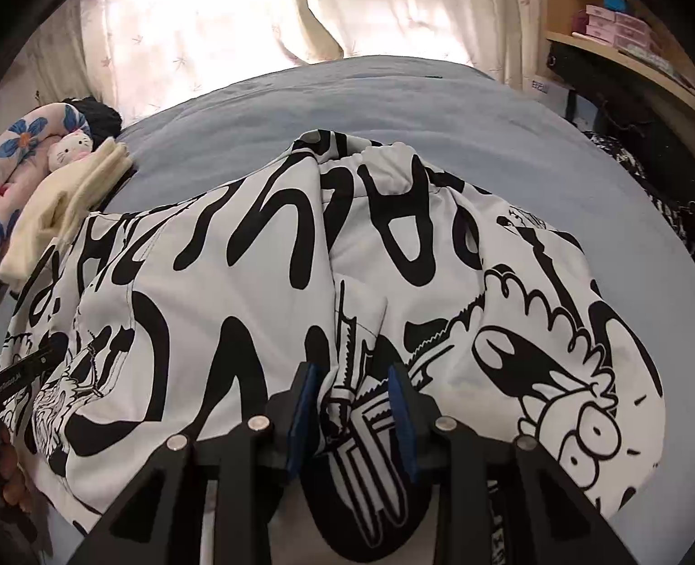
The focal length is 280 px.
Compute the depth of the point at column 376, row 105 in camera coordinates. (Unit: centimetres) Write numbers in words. thirty-seven centimetres
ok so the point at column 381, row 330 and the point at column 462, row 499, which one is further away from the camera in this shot the point at column 381, row 330
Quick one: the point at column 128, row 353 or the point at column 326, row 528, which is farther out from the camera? the point at column 128, row 353
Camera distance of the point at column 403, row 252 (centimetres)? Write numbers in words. sixteen centimetres
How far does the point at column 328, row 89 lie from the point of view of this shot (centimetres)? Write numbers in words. forty-six centimetres
